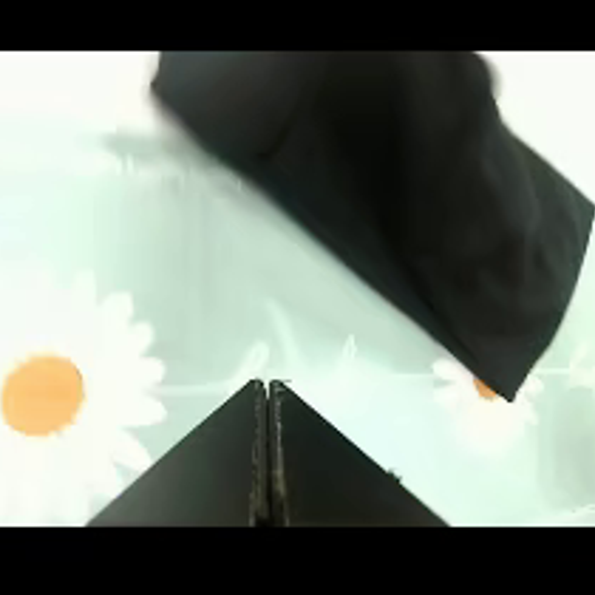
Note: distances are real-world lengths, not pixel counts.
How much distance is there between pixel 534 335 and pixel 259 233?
0.815 ft

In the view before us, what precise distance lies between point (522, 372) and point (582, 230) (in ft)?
0.47

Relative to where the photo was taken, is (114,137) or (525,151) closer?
(114,137)

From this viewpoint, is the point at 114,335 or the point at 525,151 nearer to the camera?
the point at 114,335

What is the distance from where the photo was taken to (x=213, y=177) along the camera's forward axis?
36.4 cm

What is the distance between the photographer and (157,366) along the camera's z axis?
335 mm

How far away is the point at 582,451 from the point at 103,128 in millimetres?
433

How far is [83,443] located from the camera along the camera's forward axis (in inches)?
12.21

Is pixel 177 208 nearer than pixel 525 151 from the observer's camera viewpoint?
Yes

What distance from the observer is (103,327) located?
0.32m

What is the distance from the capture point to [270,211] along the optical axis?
38.3 cm

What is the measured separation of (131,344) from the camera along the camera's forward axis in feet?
1.08

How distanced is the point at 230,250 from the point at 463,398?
0.656ft

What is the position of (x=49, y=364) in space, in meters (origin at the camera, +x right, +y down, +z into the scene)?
(-0.112, 0.030, 0.304)

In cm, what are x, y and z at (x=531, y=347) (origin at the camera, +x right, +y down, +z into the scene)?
(17.3, 3.7, 51.0)

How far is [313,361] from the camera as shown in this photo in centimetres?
39.1

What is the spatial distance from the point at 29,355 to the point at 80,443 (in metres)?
0.05

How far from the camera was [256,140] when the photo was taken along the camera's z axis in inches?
15.06

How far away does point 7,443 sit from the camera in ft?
0.95

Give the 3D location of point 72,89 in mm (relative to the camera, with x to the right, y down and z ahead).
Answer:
(-108, -100, 323)

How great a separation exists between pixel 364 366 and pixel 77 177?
198 millimetres
